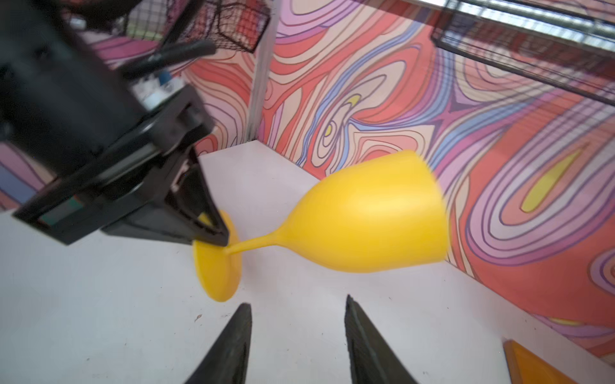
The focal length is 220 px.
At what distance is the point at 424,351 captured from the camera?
345 mm

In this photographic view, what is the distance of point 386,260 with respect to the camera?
13.7 centimetres

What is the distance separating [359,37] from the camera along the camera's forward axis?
532 mm

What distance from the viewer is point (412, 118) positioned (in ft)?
1.731

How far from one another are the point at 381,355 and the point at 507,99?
0.584 metres

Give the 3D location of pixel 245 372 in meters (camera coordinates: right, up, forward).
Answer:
(-0.020, -0.070, 0.089)

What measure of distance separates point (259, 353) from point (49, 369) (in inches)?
8.71

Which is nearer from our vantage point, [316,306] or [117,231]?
[117,231]

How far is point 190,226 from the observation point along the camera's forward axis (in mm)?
142

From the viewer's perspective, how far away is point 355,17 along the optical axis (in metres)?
0.522

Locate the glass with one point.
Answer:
(365, 213)

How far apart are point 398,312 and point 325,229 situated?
34.7 cm

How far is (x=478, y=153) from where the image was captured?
479 mm

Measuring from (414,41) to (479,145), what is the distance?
260 millimetres

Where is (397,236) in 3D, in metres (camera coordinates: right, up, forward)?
(0.061, -0.026, 0.129)

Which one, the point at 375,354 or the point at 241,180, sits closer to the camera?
the point at 375,354

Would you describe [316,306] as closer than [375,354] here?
No

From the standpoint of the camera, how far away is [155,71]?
0.149 metres
